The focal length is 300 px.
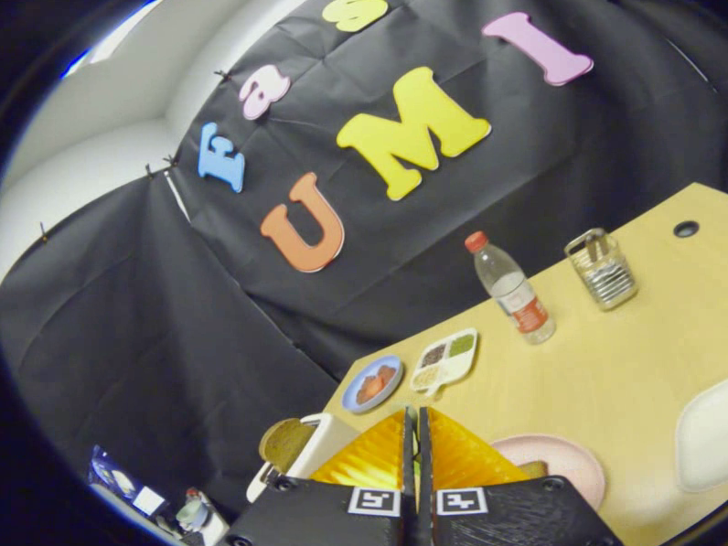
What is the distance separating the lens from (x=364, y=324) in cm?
103.2

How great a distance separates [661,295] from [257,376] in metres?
1.213

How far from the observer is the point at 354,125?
0.774 metres

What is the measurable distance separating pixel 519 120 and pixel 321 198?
64.6 centimetres

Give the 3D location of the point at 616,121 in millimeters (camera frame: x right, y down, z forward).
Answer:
(629, -484, 450)

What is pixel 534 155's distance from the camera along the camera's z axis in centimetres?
61.1

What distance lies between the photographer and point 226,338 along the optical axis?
1.028 meters

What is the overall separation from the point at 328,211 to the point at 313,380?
74.5 cm

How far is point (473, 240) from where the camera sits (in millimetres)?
411

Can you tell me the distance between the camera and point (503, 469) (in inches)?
2.82

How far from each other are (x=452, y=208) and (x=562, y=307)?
0.444 meters

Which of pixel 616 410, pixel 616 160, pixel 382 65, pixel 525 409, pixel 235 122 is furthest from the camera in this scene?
pixel 235 122

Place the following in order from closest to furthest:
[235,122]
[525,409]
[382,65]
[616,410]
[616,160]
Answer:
[616,410]
[525,409]
[616,160]
[382,65]
[235,122]

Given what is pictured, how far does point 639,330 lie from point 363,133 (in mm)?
855

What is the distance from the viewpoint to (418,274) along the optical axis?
2.928ft

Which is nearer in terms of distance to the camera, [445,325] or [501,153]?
[501,153]

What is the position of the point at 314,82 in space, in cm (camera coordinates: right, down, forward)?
(-20.7, -69.3, 74.7)

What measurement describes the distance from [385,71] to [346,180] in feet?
1.347

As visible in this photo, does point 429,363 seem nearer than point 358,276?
Yes

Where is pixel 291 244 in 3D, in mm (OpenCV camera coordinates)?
(-263, -114, 1029)

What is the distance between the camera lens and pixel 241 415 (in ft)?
3.000

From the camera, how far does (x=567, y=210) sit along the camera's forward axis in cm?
63.4

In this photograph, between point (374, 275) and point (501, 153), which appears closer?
point (501, 153)
